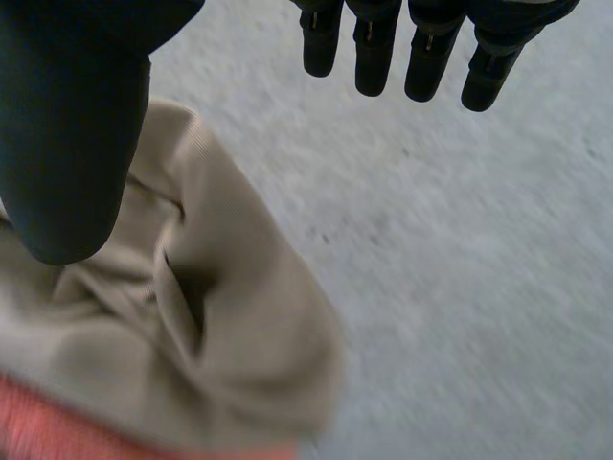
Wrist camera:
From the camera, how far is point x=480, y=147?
roughly 57.4 centimetres
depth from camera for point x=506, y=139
roughly 57.4 centimetres
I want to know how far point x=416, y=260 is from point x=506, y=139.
roughly 23.0 centimetres
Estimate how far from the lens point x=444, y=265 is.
roughly 58.2 centimetres
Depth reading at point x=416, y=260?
roughly 58.2 centimetres
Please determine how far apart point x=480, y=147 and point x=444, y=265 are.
roughly 19.0 centimetres
